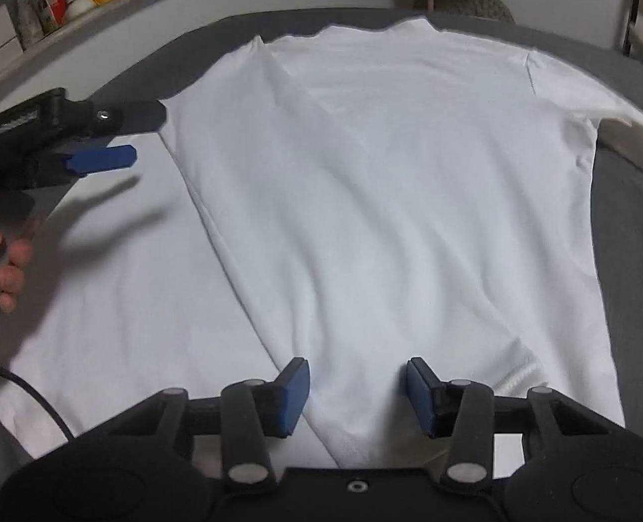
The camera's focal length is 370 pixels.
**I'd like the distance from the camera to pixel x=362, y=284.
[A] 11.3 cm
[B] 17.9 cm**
[B] 17.9 cm

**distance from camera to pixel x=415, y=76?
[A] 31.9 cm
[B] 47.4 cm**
[A] 31.9 cm

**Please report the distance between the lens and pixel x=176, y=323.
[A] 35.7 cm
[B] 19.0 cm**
[B] 19.0 cm

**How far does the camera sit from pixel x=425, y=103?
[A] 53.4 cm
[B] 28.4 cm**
[B] 28.4 cm

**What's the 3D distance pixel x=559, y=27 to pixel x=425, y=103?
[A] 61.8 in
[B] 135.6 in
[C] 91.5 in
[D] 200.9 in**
[A] 61.8 in

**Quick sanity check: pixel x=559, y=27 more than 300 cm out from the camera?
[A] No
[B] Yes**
[A] No

